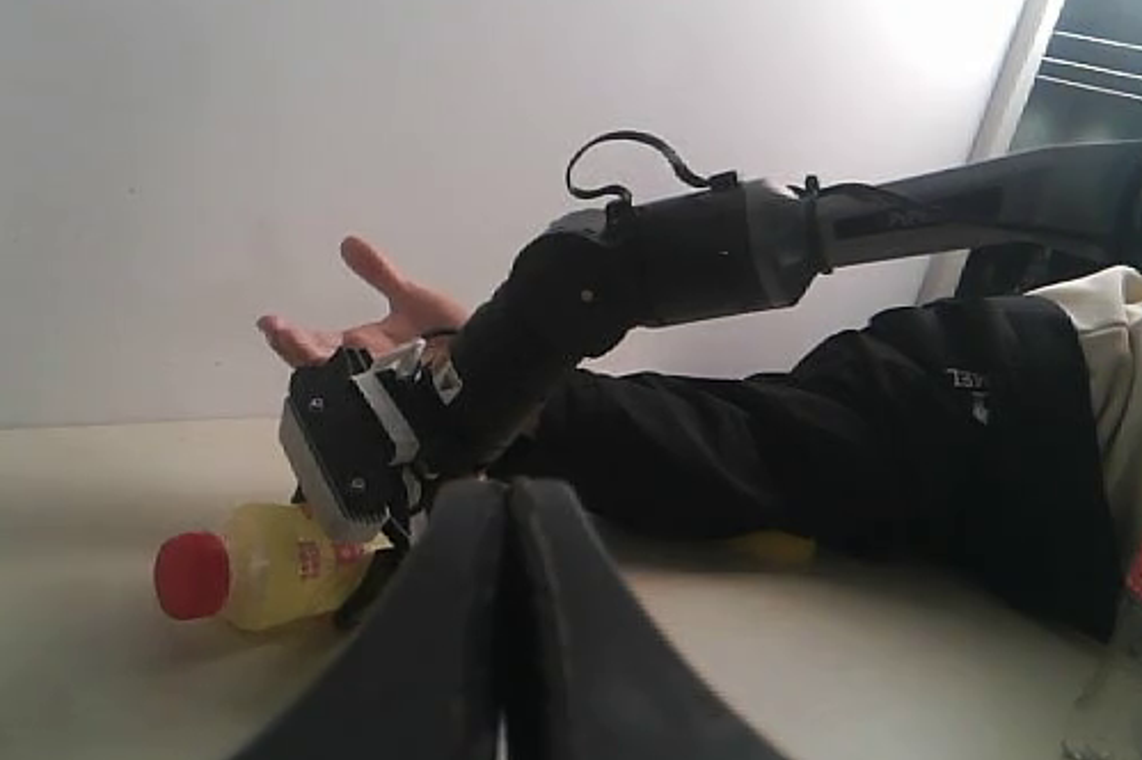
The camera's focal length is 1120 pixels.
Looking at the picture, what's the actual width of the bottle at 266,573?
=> 2.3 inches.
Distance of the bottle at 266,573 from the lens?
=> 21.8 inches.
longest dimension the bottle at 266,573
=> 4.2 inches.
